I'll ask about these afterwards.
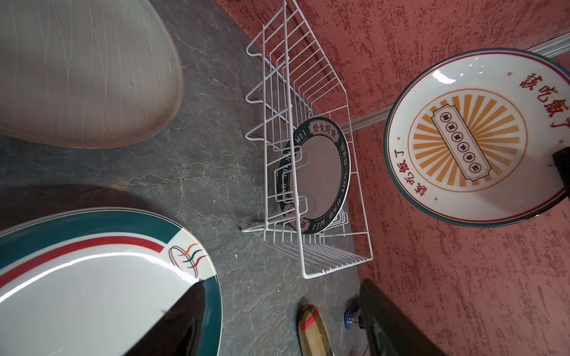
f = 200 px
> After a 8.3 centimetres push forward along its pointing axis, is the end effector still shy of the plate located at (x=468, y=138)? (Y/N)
Y
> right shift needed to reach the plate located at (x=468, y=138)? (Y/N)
Y
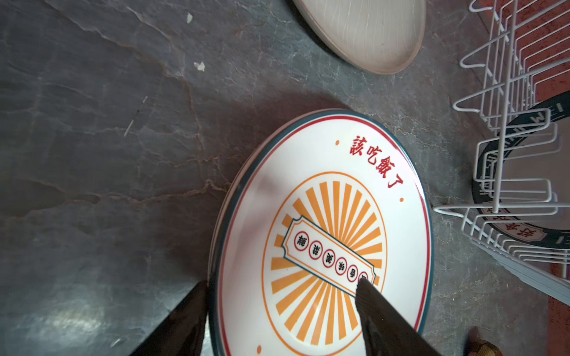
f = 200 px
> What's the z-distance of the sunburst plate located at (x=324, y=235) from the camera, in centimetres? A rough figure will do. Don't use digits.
fifteen centimetres
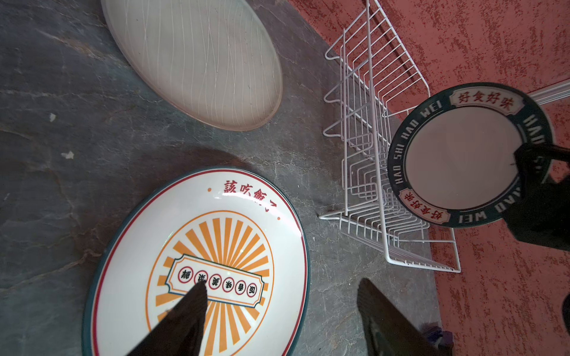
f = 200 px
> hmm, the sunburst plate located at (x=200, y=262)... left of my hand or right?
left
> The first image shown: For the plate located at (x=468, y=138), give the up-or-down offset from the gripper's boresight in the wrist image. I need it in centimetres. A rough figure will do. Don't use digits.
up by one centimetre
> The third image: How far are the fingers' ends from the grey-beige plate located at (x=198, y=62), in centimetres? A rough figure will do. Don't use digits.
twenty-four centimetres
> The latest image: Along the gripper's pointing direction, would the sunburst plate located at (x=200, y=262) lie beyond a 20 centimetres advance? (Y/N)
N
